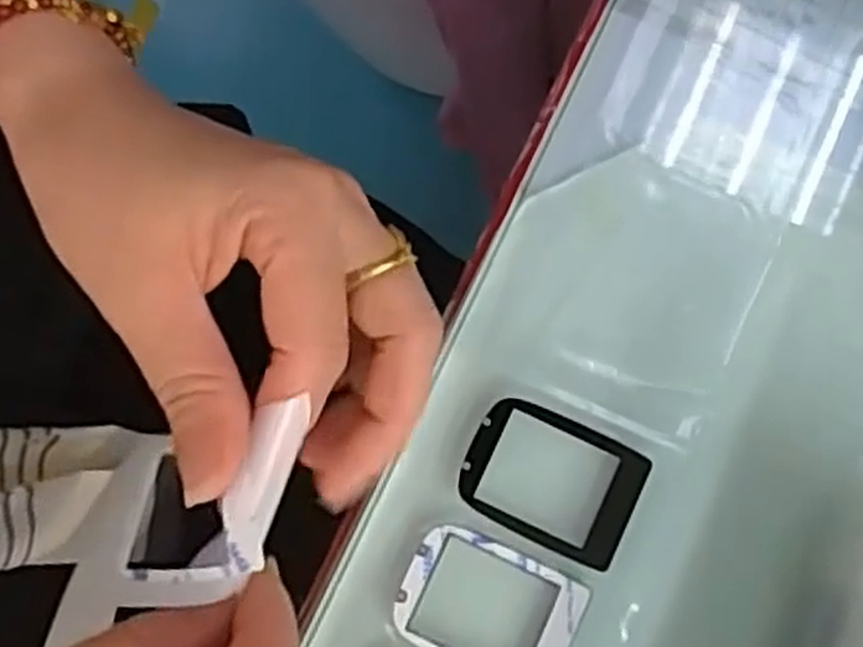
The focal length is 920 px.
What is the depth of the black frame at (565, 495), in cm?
27.2
